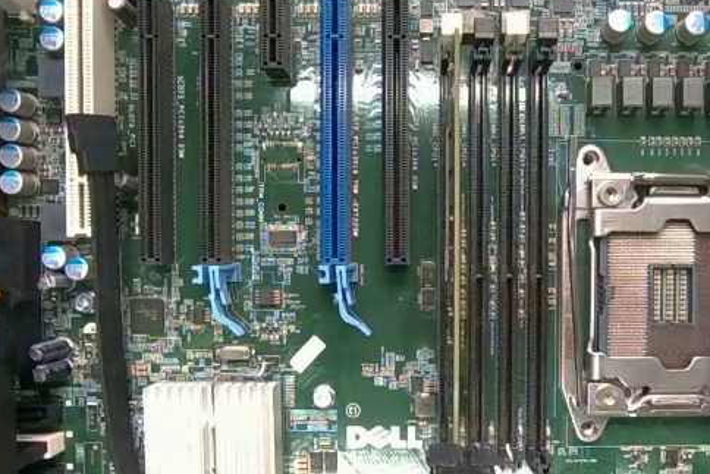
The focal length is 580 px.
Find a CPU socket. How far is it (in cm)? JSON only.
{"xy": [668, 263], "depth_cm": 20.0}
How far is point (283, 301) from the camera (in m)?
0.202
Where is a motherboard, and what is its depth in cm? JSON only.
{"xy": [407, 213], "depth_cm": 19.9}
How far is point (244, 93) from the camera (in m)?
0.200
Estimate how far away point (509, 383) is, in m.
0.202
